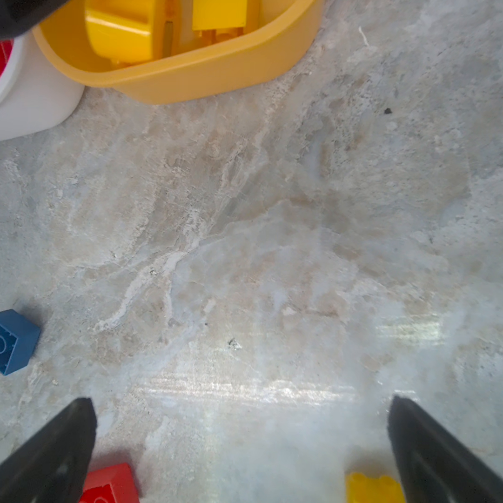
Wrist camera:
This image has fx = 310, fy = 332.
In OpenGL-style texture coordinates with v = 0 at the bottom of the image, which has the smaller v, the blue lego at (6, 346) or the yellow lego at (133, 21)?
=> the blue lego
Reading the objects left to right like words in a sentence, does the yellow lego at (133, 21) come before or after the blue lego at (6, 346)?
=> after
Suppose the yellow lego at (133, 21) was accidentally set down in the blue lego at (6, 346)'s spot. To return it, should it go right or left in this view?
=> right
In pixel coordinates with the origin at the top-left and y increasing downward, which has the smaller y value: the blue lego at (6, 346) or the yellow lego at (133, 21)?
=> the yellow lego
